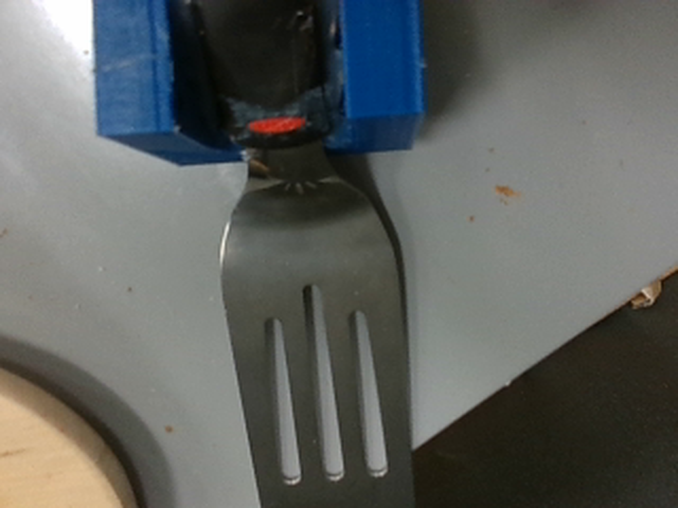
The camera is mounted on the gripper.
* **camera range to the metal spatula at (318, 339):** 161 millimetres.
* **camera range to point (98, 85):** 98 millimetres.
* **camera range to point (371, 87):** 97 millimetres.
* **camera range to point (551, 41):** 141 millimetres.
* **camera range to point (439, 350):** 164 millimetres.
